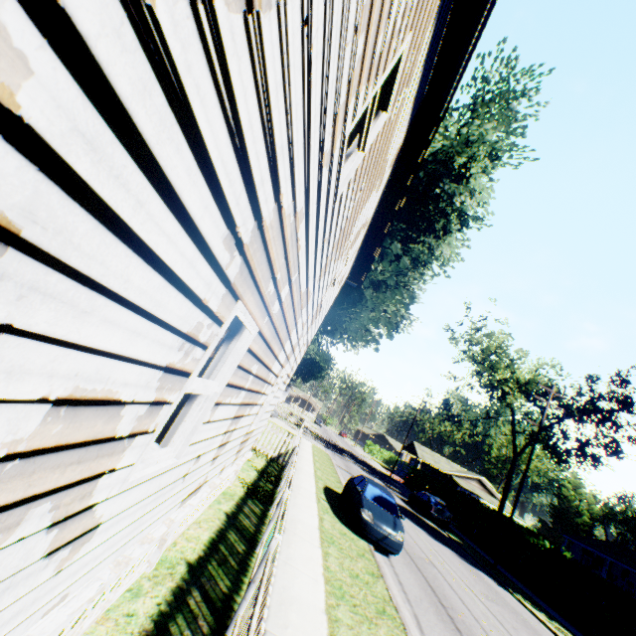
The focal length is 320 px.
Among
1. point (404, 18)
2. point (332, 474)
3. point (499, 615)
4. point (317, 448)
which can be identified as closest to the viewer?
point (404, 18)

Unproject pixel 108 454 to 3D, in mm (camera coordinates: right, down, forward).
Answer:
(-1224, 799, 1860)

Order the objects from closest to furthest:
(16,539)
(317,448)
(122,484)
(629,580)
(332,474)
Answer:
(16,539)
(122,484)
(332,474)
(317,448)
(629,580)

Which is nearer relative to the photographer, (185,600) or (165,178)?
(165,178)

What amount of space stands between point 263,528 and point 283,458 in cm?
772

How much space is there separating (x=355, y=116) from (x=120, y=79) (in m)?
2.71

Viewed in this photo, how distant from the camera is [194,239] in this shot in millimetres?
1607

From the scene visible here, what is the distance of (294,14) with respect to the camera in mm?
1475

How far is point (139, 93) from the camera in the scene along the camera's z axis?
970mm

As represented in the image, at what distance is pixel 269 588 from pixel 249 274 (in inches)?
128

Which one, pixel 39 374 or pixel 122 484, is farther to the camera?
pixel 122 484

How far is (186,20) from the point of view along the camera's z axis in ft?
3.26

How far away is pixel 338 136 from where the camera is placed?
292 cm

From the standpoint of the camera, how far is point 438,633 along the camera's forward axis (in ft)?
24.7

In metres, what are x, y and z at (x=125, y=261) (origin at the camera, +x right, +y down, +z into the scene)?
(-0.76, -0.22, 1.25)

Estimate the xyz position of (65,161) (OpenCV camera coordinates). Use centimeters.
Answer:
(-69, -43, 87)

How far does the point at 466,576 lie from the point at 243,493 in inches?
457

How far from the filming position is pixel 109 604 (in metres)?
3.71

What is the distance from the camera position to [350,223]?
609cm

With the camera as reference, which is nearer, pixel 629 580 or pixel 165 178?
pixel 165 178

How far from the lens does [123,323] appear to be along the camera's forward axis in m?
1.42

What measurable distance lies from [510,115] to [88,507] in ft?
85.6

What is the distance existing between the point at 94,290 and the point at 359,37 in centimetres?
247
